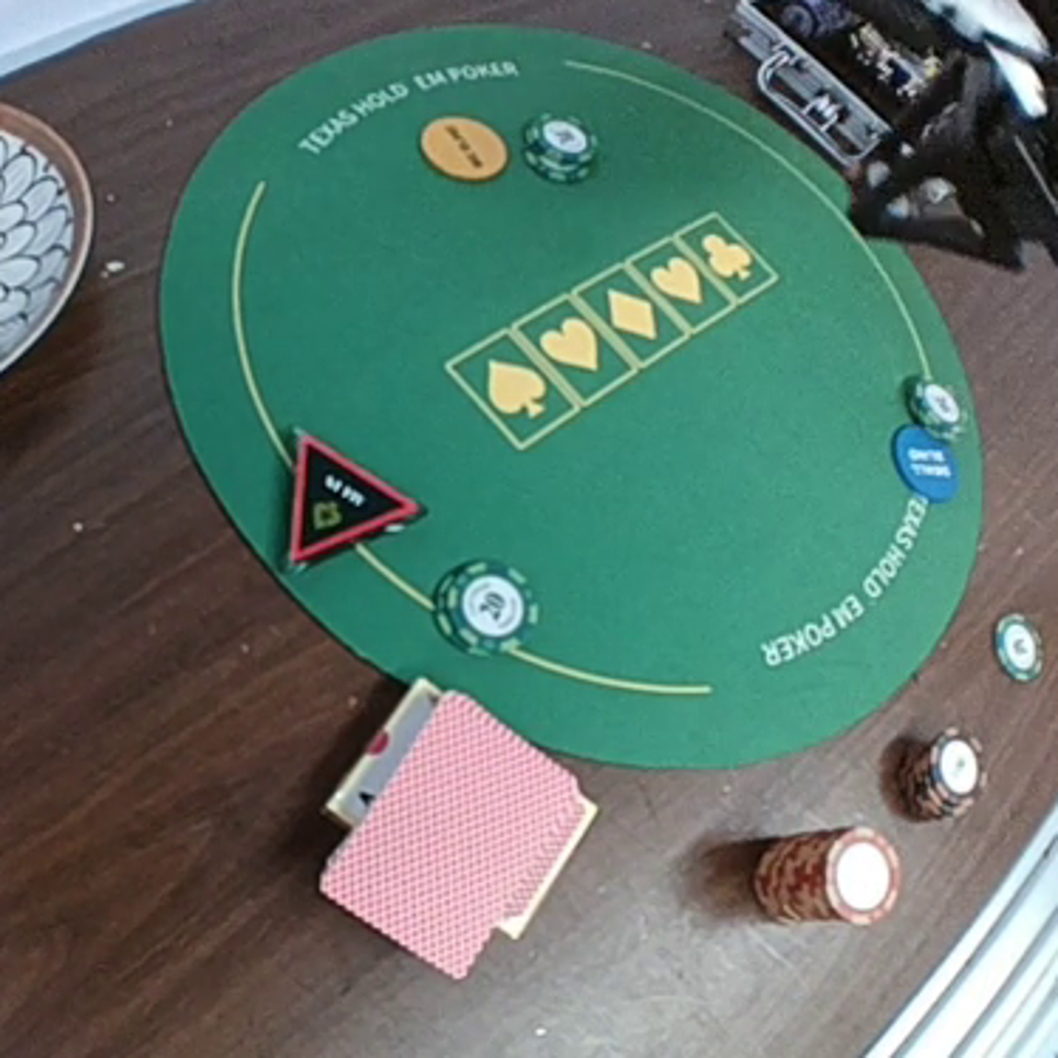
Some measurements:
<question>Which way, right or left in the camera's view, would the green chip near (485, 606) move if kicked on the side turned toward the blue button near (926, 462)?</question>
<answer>Left</answer>
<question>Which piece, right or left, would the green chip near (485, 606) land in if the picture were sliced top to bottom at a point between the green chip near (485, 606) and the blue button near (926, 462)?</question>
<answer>Left</answer>
